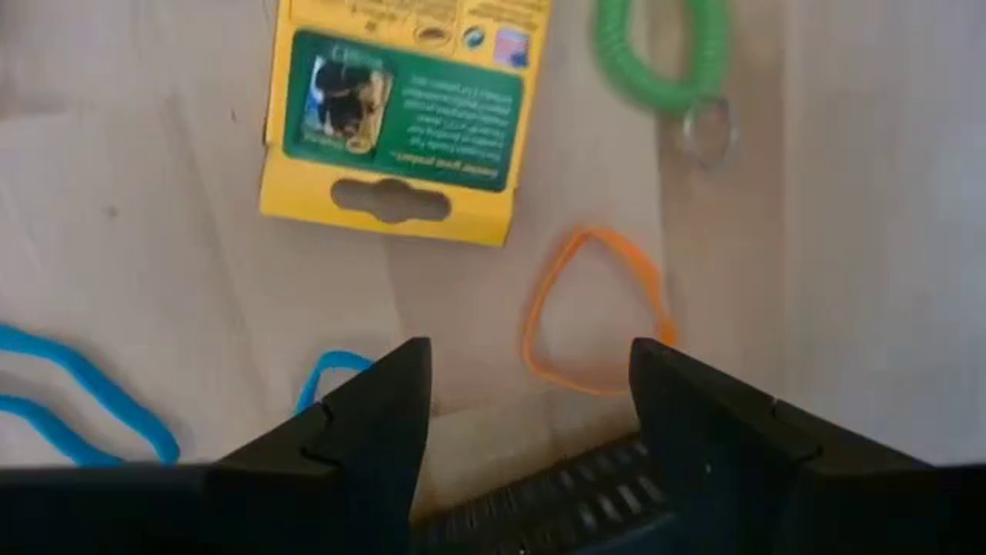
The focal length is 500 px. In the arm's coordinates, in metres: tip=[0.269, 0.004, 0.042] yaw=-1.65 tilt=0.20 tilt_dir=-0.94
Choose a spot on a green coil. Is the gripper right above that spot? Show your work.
Green coil: at (663, 45)
Spot straight below the gripper: (496, 291)
Error right in the picture ≈ 0.052 m
Error up in the picture ≈ 0.077 m
Picture right, in the arm's axes = (cos(yaw), sin(yaw)) = (cos(-1.65), sin(-1.65)) = (-0.079, -0.997)
Picture up, in the arm's axes = (-sin(yaw), cos(yaw)) = (0.997, -0.079)
Move = error right · picture right + error up · picture up = 0.052 · (-0.079, -0.997) + 0.077 · (0.997, -0.079) = (0.073, -0.058) m
Target = tip + move = (0.269, 0.004) + (0.073, -0.058) = (0.342, -0.054) m
Length of the move = √(0.073² + (-0.058)²) = 0.093 m
Lined up (within 0.02 m)? 0.093 ≥ 0.02, so no
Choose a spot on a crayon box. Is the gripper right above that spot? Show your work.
Crayon box: at (404, 114)
Spot straight below the gripper: (496, 291)
Error right in the picture ≈ -0.028 m
Error up in the picture ≈ 0.054 m
Picture right, in the arm's axes = (cos(yaw), sin(yaw)) = (cos(-1.65), sin(-1.65)) = (-0.079, -0.997)
Picture up, in the arm's axes = (-sin(yaw), cos(yaw)) = (0.997, -0.079)
Move = error right · picture right + error up · picture up = -0.028 · (-0.079, -0.997) + 0.054 · (0.997, -0.079) = (0.056, 0.024) m
Target = tip + move = (0.269, 0.004) + (0.056, 0.024) = (0.325, 0.028) m
Length of the move = √(0.056² + 0.024²) = 0.061 m
Lined up (within 0.02 m)? 0.061 ≥ 0.02, so no
